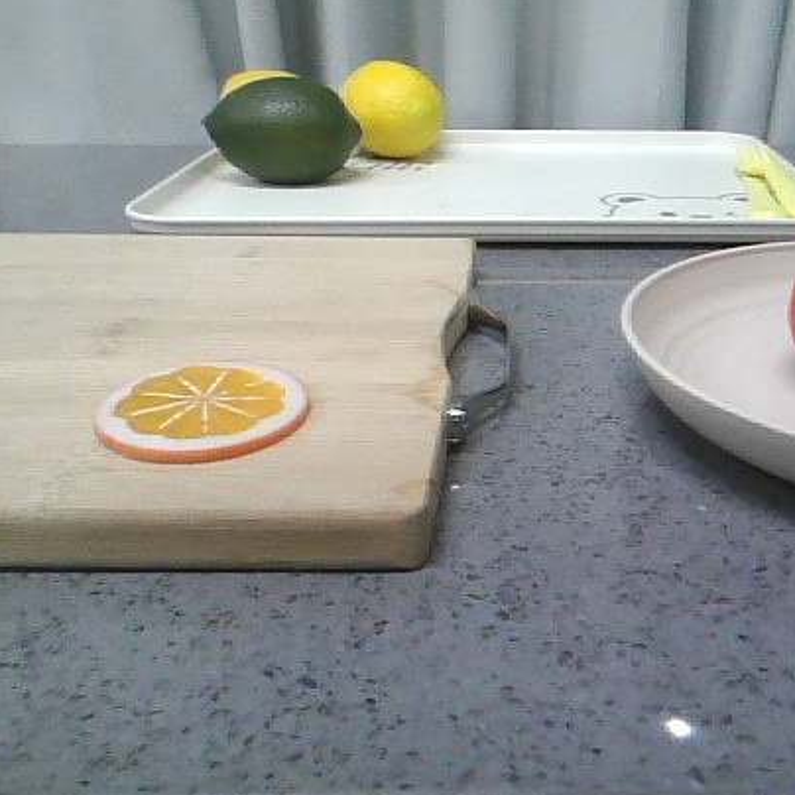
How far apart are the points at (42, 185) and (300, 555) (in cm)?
67.2
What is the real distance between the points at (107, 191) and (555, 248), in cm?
45.1
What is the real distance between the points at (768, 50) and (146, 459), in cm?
63.0
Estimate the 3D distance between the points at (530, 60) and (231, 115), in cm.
31.5
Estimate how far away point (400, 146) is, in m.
0.657
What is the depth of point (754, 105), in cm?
74.8
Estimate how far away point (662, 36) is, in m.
0.723
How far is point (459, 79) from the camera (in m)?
0.741
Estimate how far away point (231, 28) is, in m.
0.787
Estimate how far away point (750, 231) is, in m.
0.477
